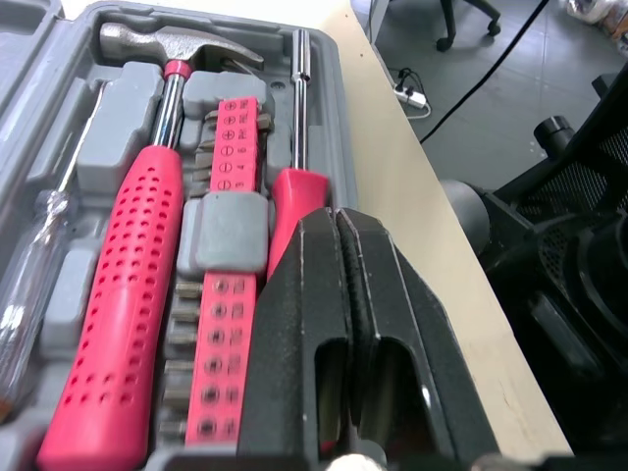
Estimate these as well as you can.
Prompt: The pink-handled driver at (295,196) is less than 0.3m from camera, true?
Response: yep

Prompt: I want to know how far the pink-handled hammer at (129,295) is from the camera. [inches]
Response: ~4.1in

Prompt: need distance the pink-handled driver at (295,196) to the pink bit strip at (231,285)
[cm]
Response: ~3.6cm

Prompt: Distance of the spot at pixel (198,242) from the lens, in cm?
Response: ~11.8cm

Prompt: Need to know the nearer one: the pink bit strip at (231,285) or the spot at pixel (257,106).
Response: the pink bit strip at (231,285)

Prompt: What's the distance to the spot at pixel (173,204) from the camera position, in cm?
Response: ~12.6cm

